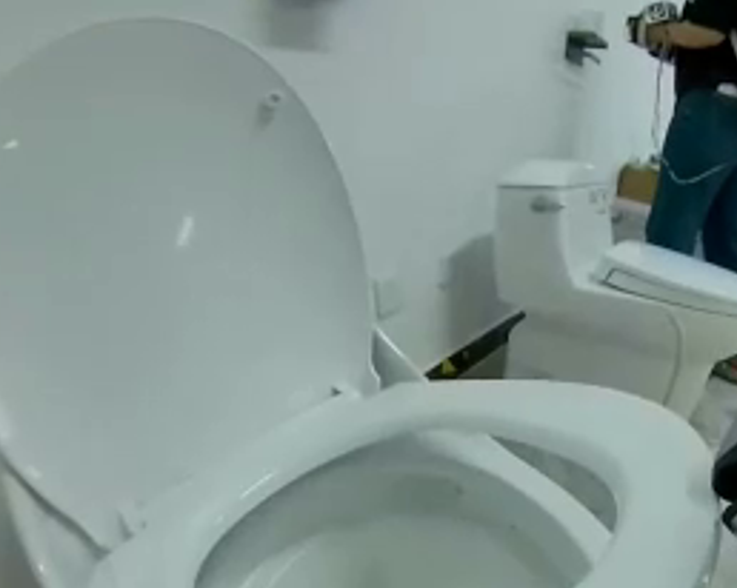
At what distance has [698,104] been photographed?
43.45 inches

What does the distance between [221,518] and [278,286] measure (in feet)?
0.73

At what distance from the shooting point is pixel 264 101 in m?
0.45

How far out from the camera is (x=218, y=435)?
416mm

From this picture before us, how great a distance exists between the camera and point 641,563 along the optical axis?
84 millimetres

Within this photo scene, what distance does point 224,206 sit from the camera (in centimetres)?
43.8

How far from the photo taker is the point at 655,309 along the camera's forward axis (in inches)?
33.97

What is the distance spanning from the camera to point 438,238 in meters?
1.21

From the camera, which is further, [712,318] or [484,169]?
[484,169]

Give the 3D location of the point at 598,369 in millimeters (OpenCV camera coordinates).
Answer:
(608, 176, 1058)

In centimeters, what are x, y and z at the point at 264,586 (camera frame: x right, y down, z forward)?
(-12.2, 26.6, 37.5)

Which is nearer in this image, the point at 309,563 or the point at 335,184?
the point at 309,563

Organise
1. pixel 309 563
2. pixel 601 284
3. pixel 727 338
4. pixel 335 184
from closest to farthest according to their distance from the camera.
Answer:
pixel 309 563
pixel 335 184
pixel 727 338
pixel 601 284

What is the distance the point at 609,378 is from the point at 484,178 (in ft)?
2.25

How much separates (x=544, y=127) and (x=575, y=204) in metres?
0.57

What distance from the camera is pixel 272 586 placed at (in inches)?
14.92

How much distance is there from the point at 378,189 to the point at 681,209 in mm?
920
